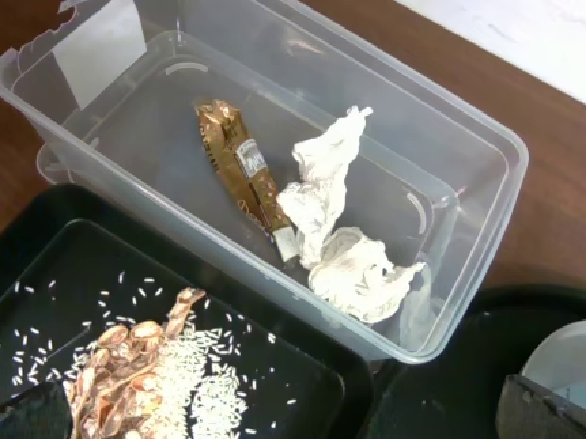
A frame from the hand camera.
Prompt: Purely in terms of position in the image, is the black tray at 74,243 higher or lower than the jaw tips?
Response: higher

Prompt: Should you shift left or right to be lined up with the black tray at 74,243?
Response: left

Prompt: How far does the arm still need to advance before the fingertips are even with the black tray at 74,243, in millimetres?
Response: 230

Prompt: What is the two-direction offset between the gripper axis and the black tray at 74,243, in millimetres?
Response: 162 to the left, then 74 down

